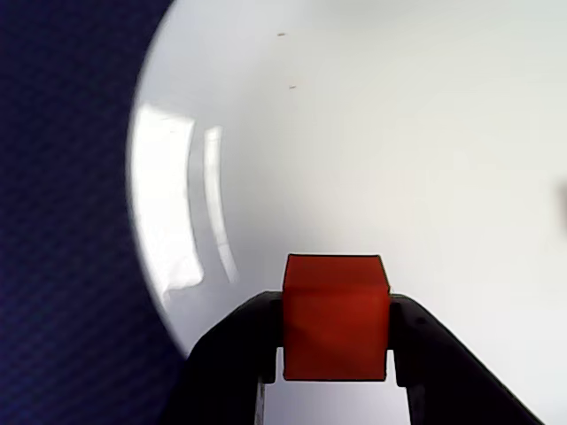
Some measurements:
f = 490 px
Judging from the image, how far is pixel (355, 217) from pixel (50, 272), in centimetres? 14.0
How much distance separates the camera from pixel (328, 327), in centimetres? 10.5
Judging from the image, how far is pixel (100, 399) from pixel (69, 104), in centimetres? 13.8
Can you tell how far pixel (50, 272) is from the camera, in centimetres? 18.9
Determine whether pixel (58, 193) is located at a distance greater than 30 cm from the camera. No
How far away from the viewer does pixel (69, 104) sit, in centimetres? 19.2
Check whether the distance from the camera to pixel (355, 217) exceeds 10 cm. Yes
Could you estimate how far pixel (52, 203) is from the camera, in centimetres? 19.1
